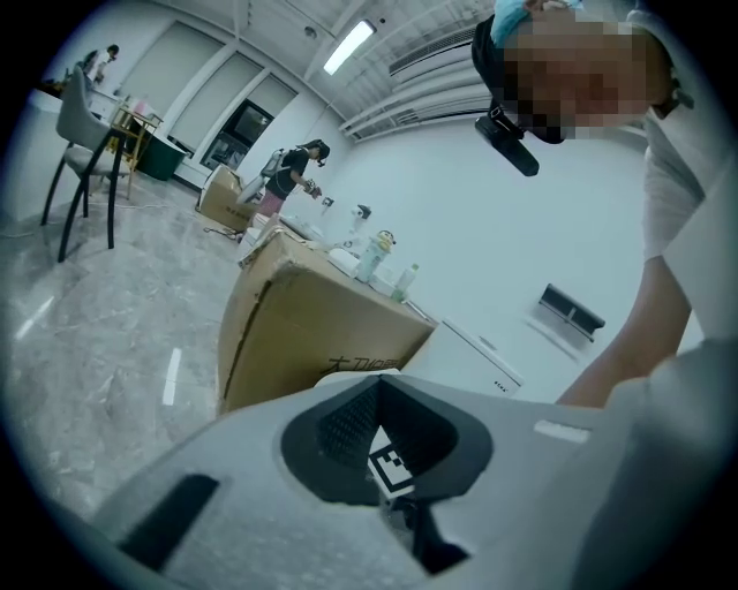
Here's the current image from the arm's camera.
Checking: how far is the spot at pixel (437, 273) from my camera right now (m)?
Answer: 0.996
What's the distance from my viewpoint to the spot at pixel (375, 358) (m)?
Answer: 0.578
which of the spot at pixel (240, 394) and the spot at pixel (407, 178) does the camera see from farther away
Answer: spot at pixel (407, 178)
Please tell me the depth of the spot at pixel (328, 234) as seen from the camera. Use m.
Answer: 2.087
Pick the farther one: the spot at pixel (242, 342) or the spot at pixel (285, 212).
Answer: spot at pixel (285, 212)
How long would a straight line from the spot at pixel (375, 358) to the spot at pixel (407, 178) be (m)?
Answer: 1.633
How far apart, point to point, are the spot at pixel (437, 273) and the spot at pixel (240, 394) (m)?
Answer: 1.034
